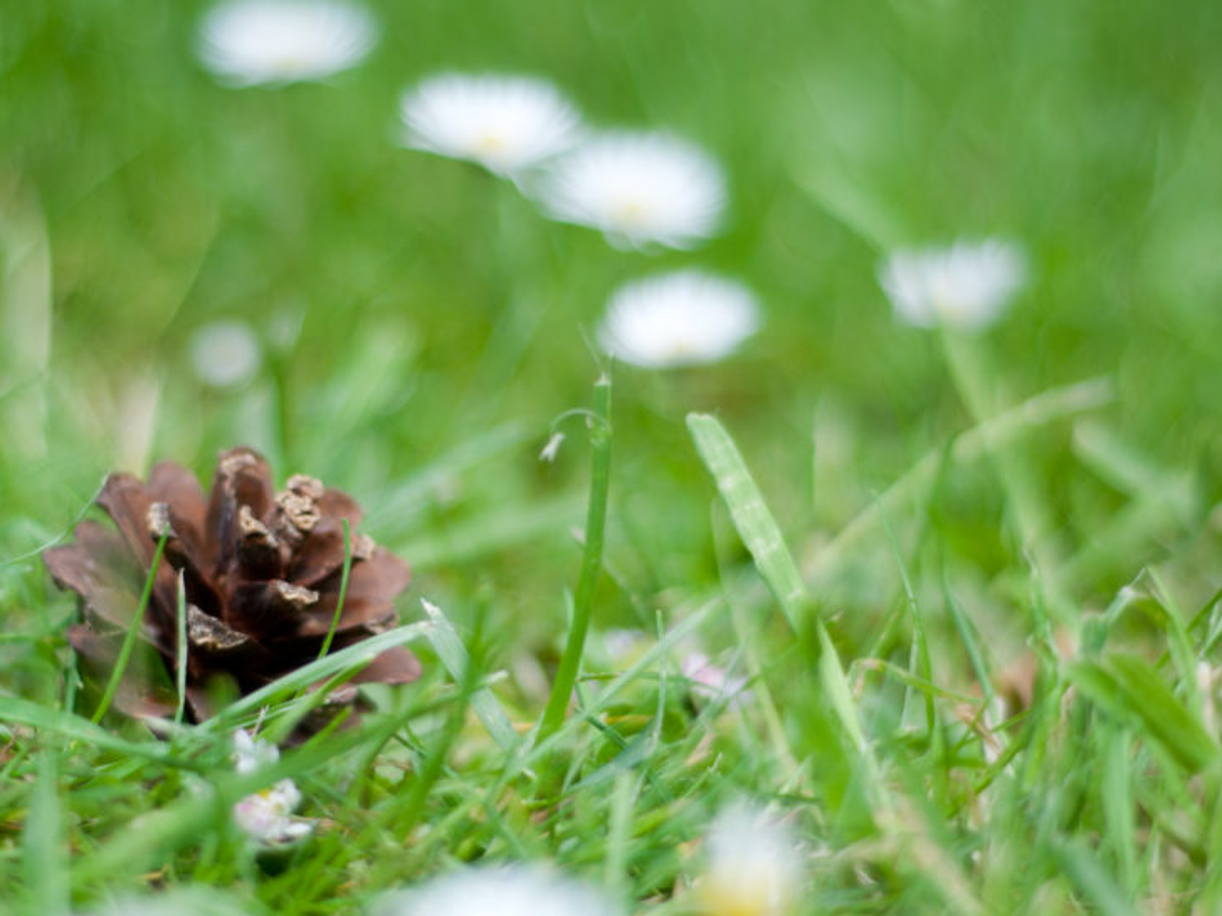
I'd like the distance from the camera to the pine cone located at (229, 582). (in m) 0.238 meters
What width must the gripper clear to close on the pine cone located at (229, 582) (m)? 0.042 meters
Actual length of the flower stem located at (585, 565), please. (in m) 0.043 meters
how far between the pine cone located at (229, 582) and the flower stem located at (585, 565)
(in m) 0.043 meters
